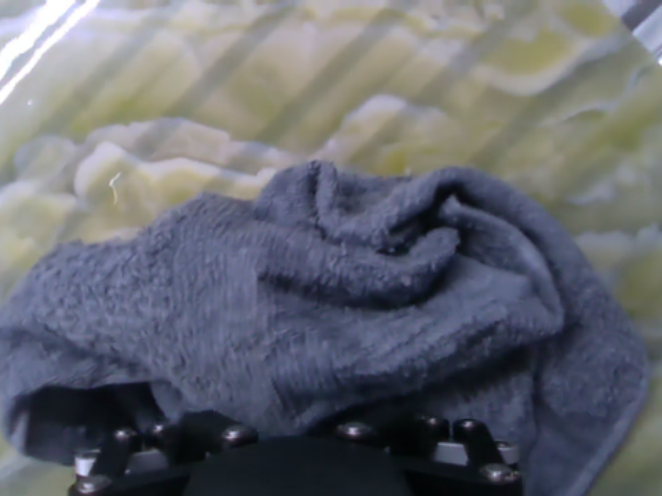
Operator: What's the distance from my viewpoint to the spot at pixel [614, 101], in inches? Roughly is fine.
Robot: Approximately 12 in
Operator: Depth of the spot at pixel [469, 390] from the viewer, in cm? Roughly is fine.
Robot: Approximately 26 cm
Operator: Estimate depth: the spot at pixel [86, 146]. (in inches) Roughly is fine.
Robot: Approximately 12 in
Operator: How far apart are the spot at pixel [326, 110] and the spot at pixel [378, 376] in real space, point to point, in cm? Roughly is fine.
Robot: Approximately 14 cm
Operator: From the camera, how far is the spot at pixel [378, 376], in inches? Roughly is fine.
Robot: Approximately 9 in
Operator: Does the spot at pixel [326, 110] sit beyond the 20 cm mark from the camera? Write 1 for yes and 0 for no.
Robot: 1
